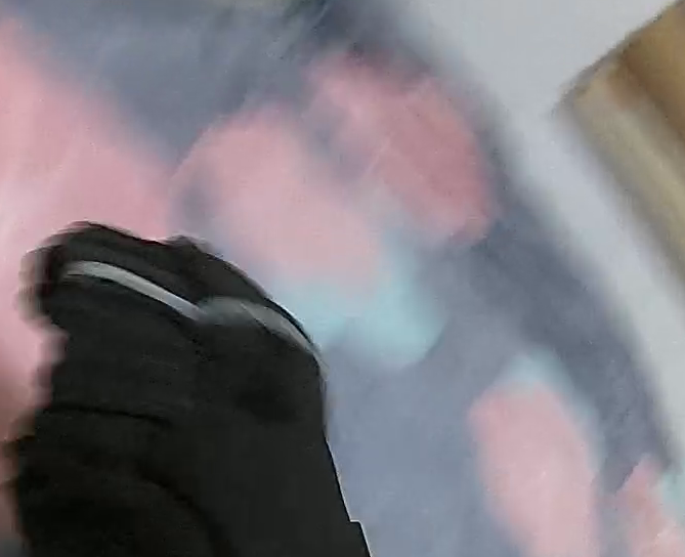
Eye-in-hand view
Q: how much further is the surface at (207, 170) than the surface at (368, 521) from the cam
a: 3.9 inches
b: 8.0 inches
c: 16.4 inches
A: a
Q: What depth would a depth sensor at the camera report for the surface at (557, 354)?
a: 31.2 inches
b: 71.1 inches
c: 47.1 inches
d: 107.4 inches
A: a
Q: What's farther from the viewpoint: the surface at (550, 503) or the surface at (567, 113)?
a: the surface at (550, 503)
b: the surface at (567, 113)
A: b
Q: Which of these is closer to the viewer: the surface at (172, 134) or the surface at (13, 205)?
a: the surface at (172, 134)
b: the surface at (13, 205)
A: b
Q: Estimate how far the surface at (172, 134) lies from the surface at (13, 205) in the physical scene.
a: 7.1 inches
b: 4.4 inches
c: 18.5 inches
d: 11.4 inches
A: a
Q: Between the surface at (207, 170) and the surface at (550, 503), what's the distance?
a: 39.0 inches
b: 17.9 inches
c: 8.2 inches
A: b
